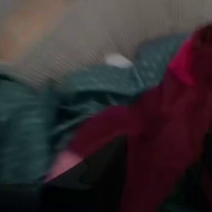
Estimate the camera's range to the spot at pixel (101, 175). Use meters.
About 0.066 meters
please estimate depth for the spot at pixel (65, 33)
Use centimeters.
About 23.2 centimeters
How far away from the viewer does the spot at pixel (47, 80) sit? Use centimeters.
About 25.6 centimeters
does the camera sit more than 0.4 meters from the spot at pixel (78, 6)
No
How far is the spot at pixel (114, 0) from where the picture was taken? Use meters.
About 0.237 meters
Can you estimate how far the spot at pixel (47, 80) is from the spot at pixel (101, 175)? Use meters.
About 0.207 meters
